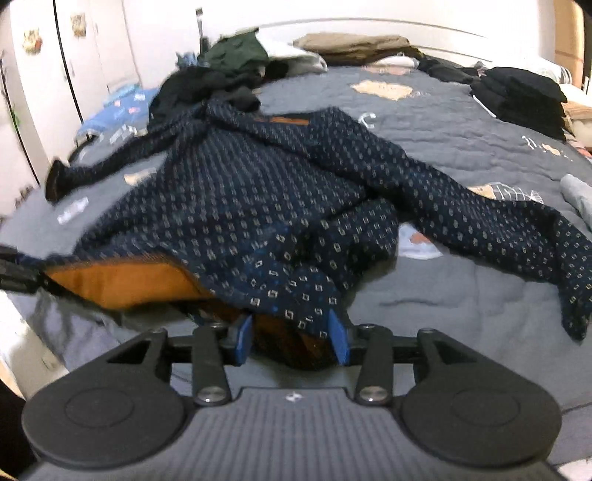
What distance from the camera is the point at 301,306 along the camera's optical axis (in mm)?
148

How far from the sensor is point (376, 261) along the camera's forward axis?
0.224 m

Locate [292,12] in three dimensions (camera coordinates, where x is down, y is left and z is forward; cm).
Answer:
(-150.6, 0.3, 127.1)

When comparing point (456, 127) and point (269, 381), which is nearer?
point (269, 381)

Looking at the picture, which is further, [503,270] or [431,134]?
[431,134]

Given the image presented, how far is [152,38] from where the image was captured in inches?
63.17

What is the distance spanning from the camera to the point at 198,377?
6.3 centimetres

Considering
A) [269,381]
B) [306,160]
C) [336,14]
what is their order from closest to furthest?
1. [269,381]
2. [306,160]
3. [336,14]

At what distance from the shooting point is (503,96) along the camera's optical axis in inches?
19.97

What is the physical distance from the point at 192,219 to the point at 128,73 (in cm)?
255.3

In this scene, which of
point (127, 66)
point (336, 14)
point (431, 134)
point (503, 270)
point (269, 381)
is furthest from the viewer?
point (127, 66)

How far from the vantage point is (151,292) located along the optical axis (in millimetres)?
196

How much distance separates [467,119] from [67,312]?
0.820m

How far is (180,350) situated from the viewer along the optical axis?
8.6 cm

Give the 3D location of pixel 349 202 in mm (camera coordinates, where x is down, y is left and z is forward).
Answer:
(-47, -58, 275)

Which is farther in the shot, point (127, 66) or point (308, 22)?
point (127, 66)

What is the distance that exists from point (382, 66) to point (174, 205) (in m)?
1.341

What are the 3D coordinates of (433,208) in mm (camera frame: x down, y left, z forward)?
(-36, -128, 226)

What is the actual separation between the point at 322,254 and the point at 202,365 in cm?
13.7

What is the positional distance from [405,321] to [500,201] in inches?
8.27

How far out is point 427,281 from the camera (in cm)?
20.7

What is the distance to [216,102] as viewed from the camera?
54.1 centimetres

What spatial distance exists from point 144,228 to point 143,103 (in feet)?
3.267
